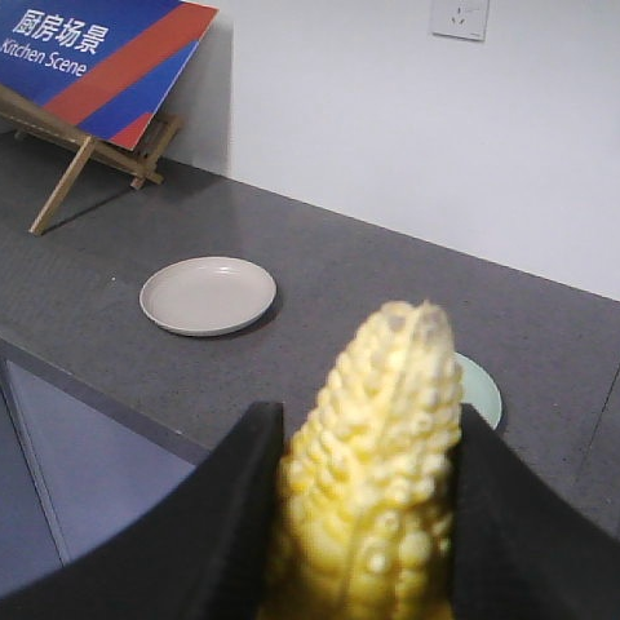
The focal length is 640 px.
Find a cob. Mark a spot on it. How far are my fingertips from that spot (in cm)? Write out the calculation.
Where the fingertips would meet: pixel (366, 449), depth ≈ 12.0 cm
Cob: pixel (359, 548), depth ≈ 8.3 cm
Ahead = object depth - fingertip depth = 8.3 - 12.0 = -3.7 cm
Right of the fingertips ≈ -0.1 cm
Down from the fingertips ≈ 0.3 cm
Total distance = sqrt(ahead^2 + right^2 + down^2) = sqrt((-3.7)^2 + (-0.1)^2 + 0.3^2) = 3.7 cm
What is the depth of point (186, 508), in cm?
8.0
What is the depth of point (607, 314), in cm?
101.6
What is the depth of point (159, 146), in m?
1.300
